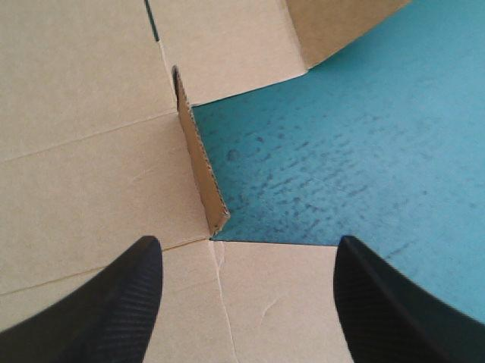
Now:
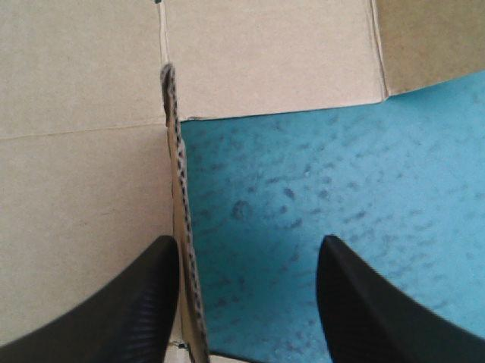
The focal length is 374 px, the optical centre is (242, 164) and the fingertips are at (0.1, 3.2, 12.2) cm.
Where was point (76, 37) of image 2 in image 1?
[112, 71]
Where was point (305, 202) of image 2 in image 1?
[270, 143]
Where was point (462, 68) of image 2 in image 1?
[341, 43]
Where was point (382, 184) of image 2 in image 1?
[315, 123]
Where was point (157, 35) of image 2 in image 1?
[161, 60]
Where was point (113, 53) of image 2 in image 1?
[136, 76]
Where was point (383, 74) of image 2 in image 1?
[302, 57]
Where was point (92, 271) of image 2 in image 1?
[149, 206]
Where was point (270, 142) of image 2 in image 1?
[242, 110]
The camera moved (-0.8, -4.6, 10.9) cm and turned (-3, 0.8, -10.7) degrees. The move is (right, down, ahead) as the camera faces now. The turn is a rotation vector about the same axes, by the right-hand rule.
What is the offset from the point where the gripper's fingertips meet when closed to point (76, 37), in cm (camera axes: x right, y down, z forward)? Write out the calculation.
Same point in image 1: (112, 71)
Lens distortion: small
Without the rotation = (112, 71) rotated by (3, -0.8, 10.7) degrees = (126, 26)
Disparity in x = 126 − 76 = 50 px
Pixels from centre = 126 − 242 = -116 px
Depth = (focal length × move right − pixels from centre × move ahead) / disparity = (374 × (-0.8) − (-116) × 10.9) / 50 = (-299.2 − (-1264.4)) / 50 = 965.2 / 50 = 19.3 cm
Right of the camera = (x − centre x) × depth / focal length = (76 − 242) × 19.3 / 374 = -8.6 cm
Down from the camera = (y − centre y) × depth / focal length = (37 − 164) × 19.3 / 374 = -6.6 cm
From the fingertips = (right, down, depth) − fingertips = (-8.6, -6.6, 19.3) − (0.1, 3.2, 12.2) = (-8.7, -9.8, 7.1) cm
Is that point where the fingertips would close? no
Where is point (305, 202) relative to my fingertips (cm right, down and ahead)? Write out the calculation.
Same point in image 1: (270, 143)
Lens distortion: small
Without the rotation = (270, 143) rotated by (3, -0.8, 10.7) degrees = (270, 129)
Disparity in y = 129 − 202 = -73 px
Pixels from centre = 129 − 164 = -35 px
Depth = (focal length × move down − pixels from centre × move ahead) / disparity = (374 × (-4.6) − (-35) × 10.9) / (-73) = (-1720.4 − (-381.5)) / (-73) = -1338.9 / (-73) = 18.3 cm
Right of the camera = (x − centre x) × depth / focal length = (305 − 242) × 18.3 / 374 = 3.1 cm
Down from the camera = (y − centre y) × depth / focal length = (202 − 164) × 18.3 / 374 = 1.9 cm
From the fingertips = (right, down, depth) − fingertips = (3.1, 1.9, 18.3) − (0.1, 3.2, 12.2) = (3.0, -1.3, 6.1) cm
Is that point where the fingertips would close? no
